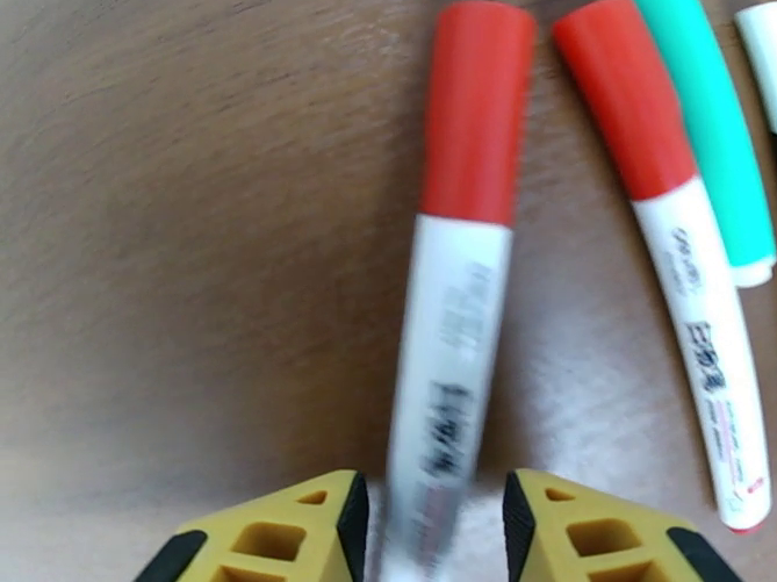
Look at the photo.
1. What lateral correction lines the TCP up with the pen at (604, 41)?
Right 2.7 cm.
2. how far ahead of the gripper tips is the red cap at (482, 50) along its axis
Approx. 2.4 cm.
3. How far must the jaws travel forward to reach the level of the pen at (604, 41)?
Approx. 2.7 cm.
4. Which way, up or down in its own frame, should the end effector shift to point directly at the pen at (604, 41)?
Up.
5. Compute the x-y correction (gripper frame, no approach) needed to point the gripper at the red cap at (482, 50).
Right 0.5 cm, up 7.8 cm.
